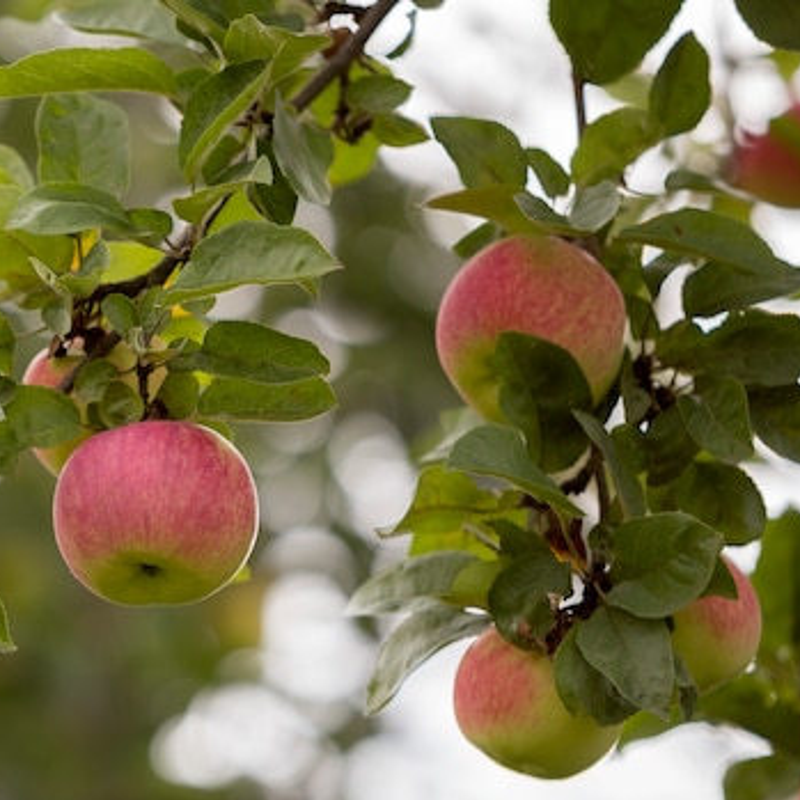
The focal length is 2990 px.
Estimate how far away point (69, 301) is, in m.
1.00
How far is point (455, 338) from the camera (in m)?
1.08
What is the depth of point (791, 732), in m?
1.22
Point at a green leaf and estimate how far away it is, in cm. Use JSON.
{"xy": [74, 74], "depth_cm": 102.9}
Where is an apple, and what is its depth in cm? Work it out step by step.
Position in the image: (154, 512)
Opposite edges: (53, 521), (257, 505)
Apparent size = √((257 − 53)² + (521 − 505)²) = 205 px
Real size ≈ 7.0 cm
Depth = focal length × real size ÷ apparent size = 2990 × 7.0 ÷ 205 = 102.1 cm
